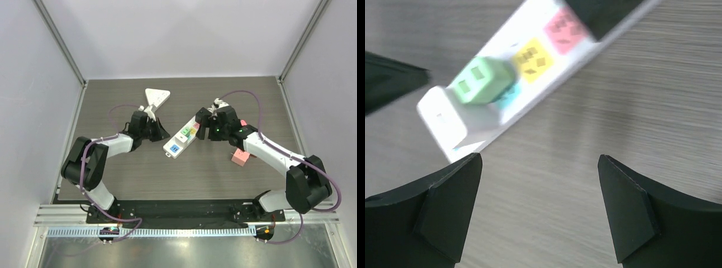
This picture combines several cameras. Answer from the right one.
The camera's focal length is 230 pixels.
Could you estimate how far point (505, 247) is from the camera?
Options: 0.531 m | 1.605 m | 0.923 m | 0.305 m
0.305 m
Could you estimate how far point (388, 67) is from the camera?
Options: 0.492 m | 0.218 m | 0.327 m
0.218 m
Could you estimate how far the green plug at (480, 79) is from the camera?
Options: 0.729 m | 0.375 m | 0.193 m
0.193 m
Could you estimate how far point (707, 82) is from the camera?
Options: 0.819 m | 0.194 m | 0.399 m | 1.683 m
0.194 m
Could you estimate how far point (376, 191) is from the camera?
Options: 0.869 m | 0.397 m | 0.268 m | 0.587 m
0.397 m
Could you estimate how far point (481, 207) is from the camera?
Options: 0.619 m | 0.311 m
0.311 m
